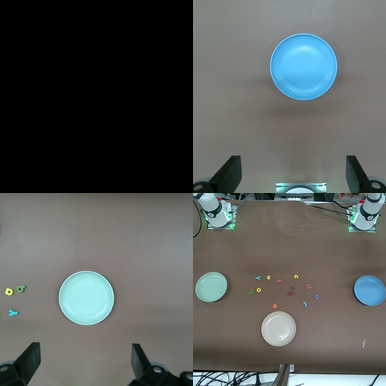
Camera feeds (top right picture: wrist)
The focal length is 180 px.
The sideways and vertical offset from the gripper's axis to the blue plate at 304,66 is 1 cm to the right and 11 cm up.
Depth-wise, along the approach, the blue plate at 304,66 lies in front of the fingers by 39 cm.
